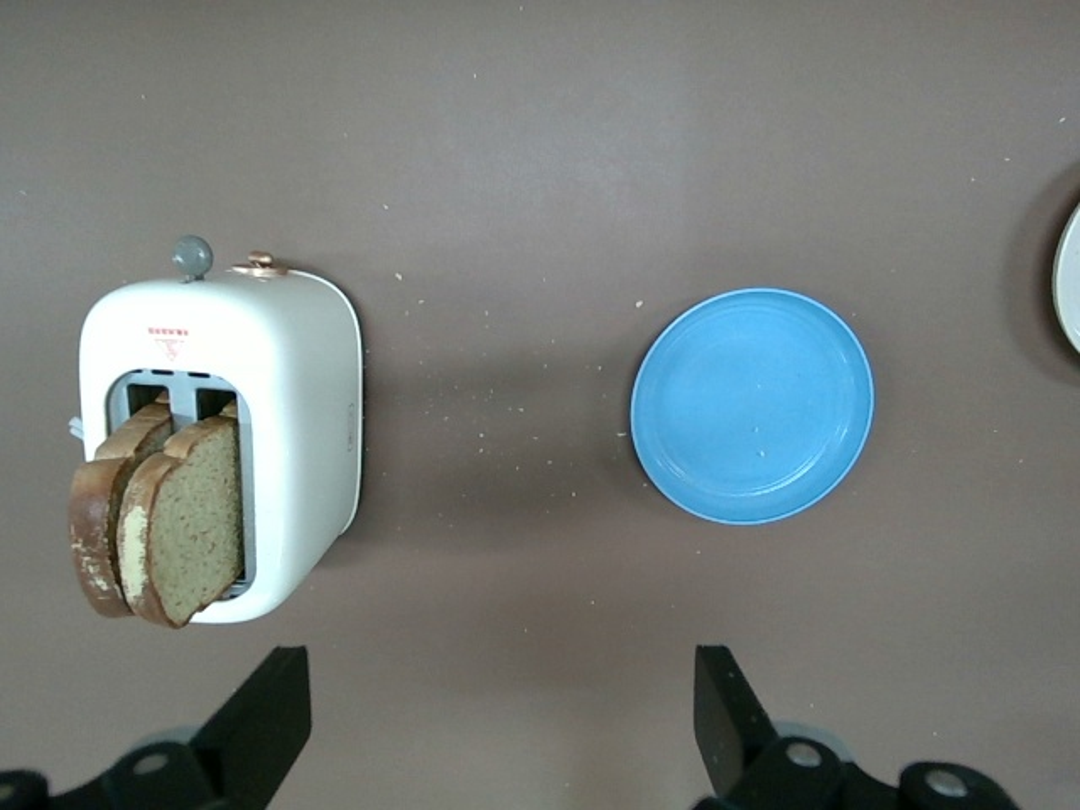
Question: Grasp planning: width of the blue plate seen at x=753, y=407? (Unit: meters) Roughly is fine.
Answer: 0.20 m.

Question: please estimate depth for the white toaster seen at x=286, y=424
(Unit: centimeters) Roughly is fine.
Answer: 40 cm.

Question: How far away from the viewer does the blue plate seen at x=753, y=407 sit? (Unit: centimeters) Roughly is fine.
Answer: 55 cm.

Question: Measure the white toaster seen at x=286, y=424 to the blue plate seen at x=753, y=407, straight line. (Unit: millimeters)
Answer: 366 mm.

